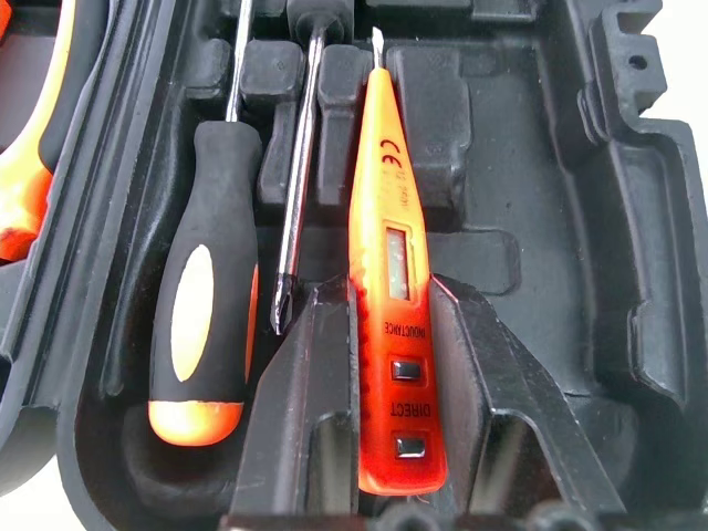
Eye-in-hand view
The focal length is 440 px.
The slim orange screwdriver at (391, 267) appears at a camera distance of 9.2 cm.
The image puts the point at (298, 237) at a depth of 11.1 cm.
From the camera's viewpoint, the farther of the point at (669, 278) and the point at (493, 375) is the point at (669, 278).
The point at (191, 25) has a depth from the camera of 12.7 cm.
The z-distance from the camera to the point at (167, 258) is 10.5 cm.
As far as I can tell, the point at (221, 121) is 11.6 cm from the camera.
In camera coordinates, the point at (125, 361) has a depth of 9.8 cm.
